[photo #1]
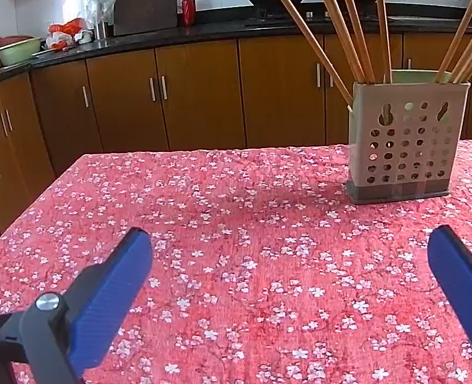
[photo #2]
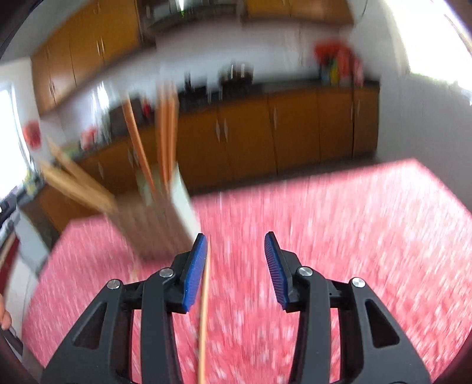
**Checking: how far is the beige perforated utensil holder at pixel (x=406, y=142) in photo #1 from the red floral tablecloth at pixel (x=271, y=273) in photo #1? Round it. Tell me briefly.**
They're about 20 centimetres apart.

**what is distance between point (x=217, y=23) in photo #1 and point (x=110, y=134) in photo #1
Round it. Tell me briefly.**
About 80 centimetres.

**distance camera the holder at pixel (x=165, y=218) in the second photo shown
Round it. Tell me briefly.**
Roughly 23 centimetres.

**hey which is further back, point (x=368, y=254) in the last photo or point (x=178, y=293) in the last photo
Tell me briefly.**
The more distant is point (x=368, y=254) in the last photo.

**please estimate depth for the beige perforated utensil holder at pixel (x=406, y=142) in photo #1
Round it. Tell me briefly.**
Its depth is about 32 centimetres.

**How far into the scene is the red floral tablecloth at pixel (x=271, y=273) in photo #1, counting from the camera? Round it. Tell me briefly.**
29 centimetres from the camera.

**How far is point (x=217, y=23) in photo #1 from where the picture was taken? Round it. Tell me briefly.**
About 161 centimetres.

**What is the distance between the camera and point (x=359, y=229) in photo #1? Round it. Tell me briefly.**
About 32 centimetres.

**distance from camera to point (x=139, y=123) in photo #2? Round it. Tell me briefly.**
The depth is 147 centimetres.

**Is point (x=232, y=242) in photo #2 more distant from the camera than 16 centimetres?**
Yes

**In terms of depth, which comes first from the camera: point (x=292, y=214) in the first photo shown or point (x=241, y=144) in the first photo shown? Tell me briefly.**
Point (x=292, y=214) in the first photo shown sits closer.

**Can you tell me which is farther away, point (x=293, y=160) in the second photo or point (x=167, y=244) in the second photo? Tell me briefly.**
I think point (x=293, y=160) in the second photo.

